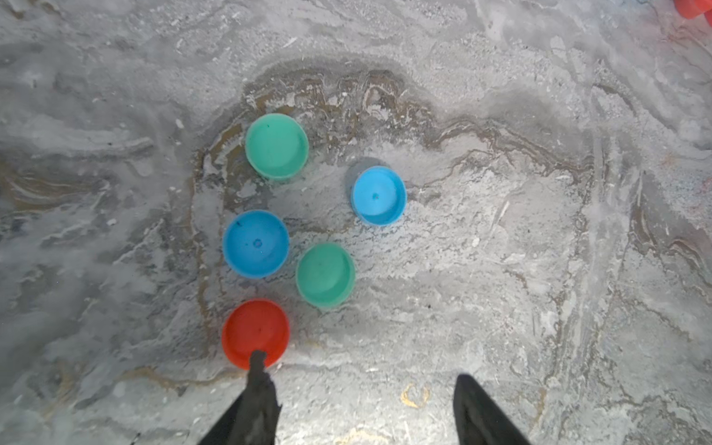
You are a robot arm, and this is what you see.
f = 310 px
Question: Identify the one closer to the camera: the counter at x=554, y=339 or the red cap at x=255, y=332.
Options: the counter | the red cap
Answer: the red cap

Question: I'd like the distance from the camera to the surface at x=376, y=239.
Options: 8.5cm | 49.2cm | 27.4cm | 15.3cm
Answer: 15.3cm

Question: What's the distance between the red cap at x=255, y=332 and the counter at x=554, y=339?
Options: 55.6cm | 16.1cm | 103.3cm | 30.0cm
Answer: 16.1cm

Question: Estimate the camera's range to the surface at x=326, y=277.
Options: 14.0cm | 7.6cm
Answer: 14.0cm

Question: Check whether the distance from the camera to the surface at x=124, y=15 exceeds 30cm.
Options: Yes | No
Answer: No

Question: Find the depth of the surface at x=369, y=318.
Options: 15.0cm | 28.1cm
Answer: 15.0cm

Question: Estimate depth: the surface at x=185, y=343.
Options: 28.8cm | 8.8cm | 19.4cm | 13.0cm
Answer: 13.0cm

